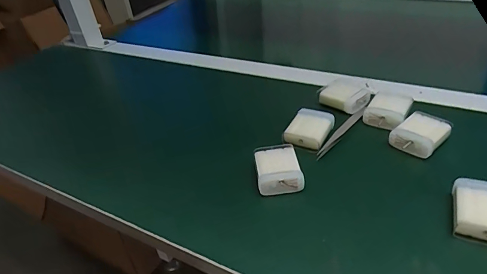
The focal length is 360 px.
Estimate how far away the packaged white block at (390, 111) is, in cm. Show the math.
Endpoints: (367, 105), (406, 115)
Physical size ≈ 4.6 cm
Size in the image = √((406 - 367)² + (115 - 105)²) = 40 px
Depth = focal length · physical size / size in the image = 360 · 4.6 / 40 = 41.4 cm
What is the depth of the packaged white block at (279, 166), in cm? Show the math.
Endpoints: (276, 145), (282, 194)
Physical size ≈ 4.8 cm
Size in the image = √((282 - 276)² + (194 - 145)²) = 49 px
Depth = focal length · physical size / size in the image = 360 · 4.8 / 49 = 35.3 cm
